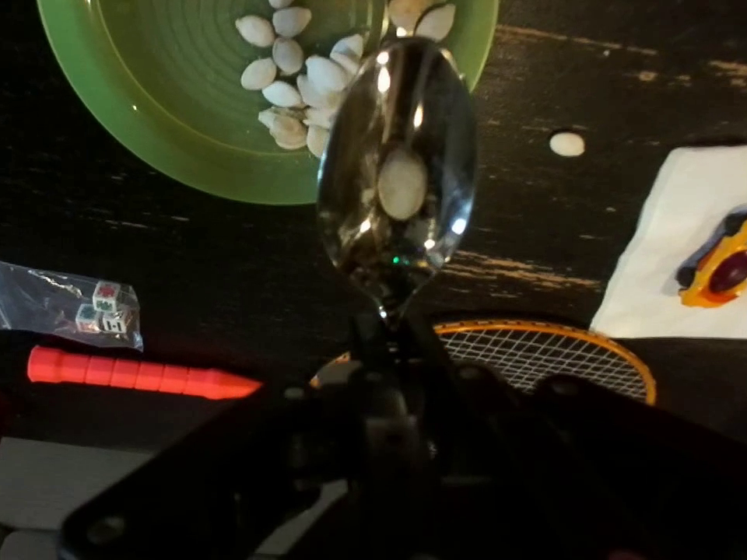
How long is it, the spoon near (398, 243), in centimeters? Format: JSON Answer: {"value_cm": 7}
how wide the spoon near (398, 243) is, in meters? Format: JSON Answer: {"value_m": 0.04}
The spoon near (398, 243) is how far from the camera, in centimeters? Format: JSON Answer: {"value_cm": 15}
